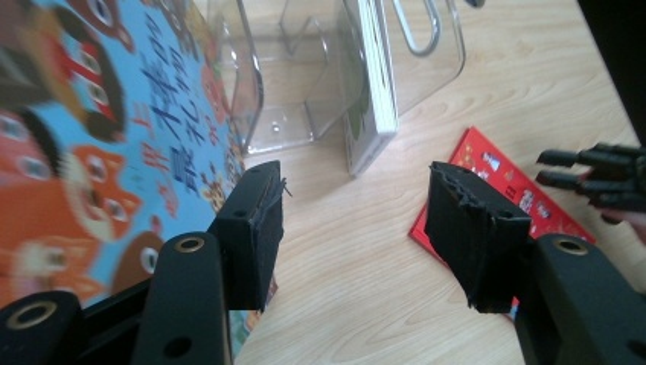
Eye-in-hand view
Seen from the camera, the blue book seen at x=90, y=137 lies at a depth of 4 inches.
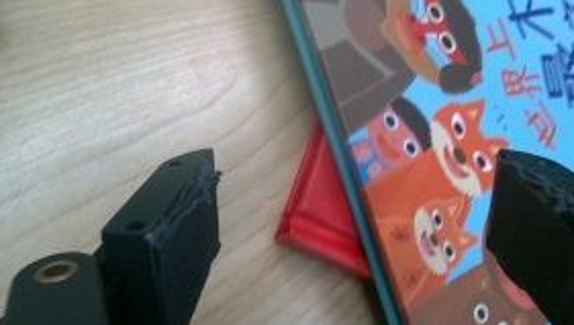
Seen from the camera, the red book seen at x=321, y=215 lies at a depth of 5 inches.
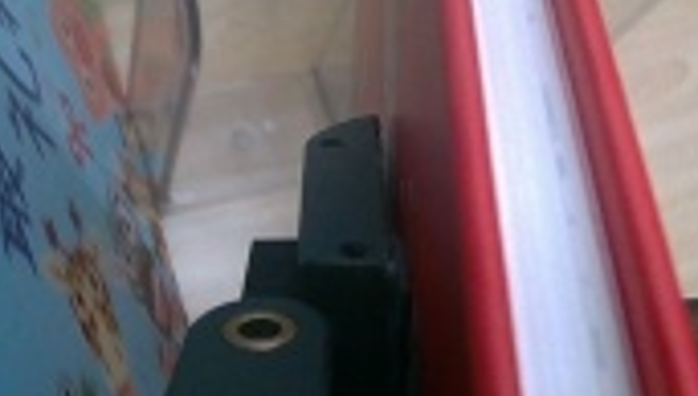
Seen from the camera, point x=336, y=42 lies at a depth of 15 inches.
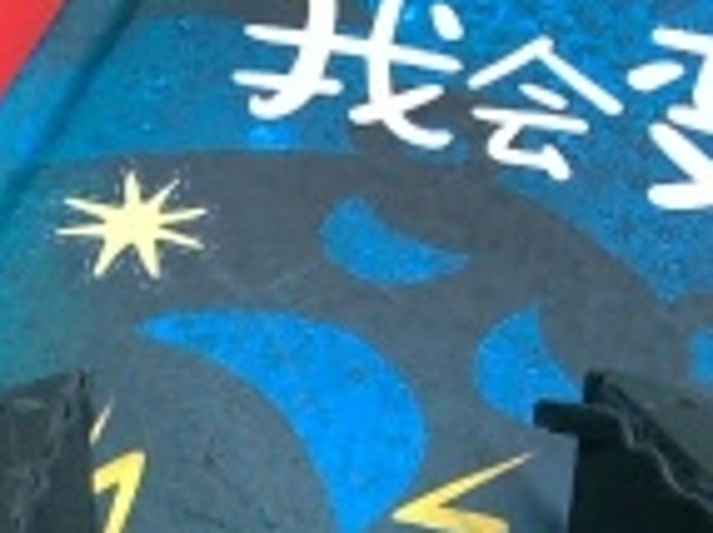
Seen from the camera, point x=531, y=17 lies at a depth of 6 inches.
